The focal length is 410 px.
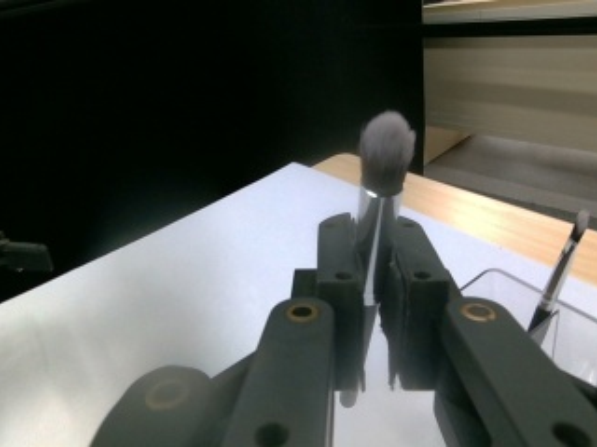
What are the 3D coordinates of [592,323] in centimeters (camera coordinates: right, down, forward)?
(14.4, 4.9, 18.6)

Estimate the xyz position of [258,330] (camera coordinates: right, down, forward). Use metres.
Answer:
(-0.036, 0.100, 0.383)

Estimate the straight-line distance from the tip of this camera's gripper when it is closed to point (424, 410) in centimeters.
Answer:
21.8

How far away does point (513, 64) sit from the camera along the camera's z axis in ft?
4.385

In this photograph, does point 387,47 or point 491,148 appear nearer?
point 387,47

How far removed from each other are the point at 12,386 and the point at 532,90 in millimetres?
1546

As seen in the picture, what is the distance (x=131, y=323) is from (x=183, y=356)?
0.093 metres

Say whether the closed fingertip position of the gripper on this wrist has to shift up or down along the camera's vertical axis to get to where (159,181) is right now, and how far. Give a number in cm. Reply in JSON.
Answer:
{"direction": "up", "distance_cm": 10.0}

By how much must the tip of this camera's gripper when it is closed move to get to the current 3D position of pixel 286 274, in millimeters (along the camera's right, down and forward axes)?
(-30, 49, 332)

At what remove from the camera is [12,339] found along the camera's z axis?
0.470 m

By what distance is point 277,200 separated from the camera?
59.1 centimetres

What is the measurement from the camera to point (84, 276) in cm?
54.5

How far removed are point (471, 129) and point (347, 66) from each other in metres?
0.752

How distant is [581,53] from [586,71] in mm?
59

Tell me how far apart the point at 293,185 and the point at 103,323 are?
0.311 m

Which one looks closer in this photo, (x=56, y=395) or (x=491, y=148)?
(x=56, y=395)

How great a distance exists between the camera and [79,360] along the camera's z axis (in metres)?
0.412

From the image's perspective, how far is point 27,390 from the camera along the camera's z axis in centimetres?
39.7

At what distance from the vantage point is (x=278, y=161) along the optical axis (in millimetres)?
1074

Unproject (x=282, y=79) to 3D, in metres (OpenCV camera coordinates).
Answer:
(-0.037, -0.357, 1.003)

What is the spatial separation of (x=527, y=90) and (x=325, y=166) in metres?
1.049

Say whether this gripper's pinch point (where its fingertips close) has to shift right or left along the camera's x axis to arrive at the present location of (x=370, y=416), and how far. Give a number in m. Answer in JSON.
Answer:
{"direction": "right", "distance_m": 0.033}

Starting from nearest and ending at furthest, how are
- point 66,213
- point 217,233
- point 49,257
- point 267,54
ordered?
point 49,257 < point 217,233 < point 66,213 < point 267,54

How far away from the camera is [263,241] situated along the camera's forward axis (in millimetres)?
509

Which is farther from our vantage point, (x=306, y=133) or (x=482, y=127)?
(x=482, y=127)

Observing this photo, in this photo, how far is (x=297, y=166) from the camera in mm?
675

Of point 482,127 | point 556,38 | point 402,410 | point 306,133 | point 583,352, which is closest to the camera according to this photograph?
point 583,352
